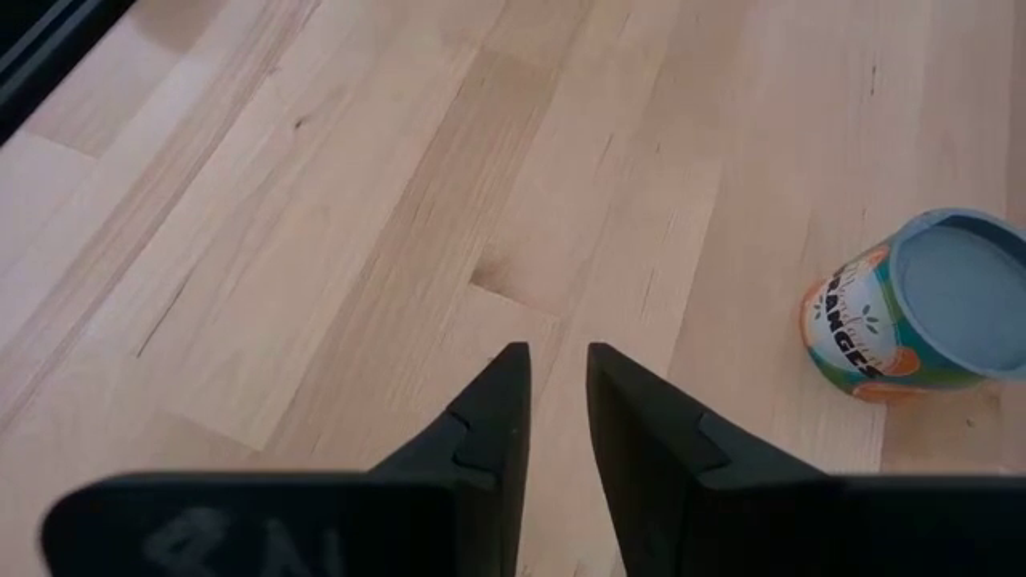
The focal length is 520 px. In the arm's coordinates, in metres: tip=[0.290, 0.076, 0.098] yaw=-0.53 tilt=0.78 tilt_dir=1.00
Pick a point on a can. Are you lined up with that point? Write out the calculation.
Can: pixel (914, 314)
Going straight down, the gripper lands at: (528, 446)
Gap right in the image ≈ 0.135 m
Gap up in the image ≈ 0.040 m
Image right, in the arm's axes = (cos(yaw), sin(yaw)) = (cos(-0.53), sin(-0.53)) = (0.863, -0.506)
Image up, in the arm's axes = (-sin(yaw), cos(yaw)) = (0.506, 0.863)
Move = gap right × image right + gap up × image up = 0.135 × (0.863, -0.506) + 0.040 × (0.506, 0.863) = (0.137, -0.034) m
Goal = tip + move = (0.290, 0.076) + (0.137, -0.034) = (0.427, 0.042) m
Length of the move = √(0.137² + (-0.034)²) = 0.141 m
Lined up (within 0.02 m)? 0.141 ≥ 0.02, so no
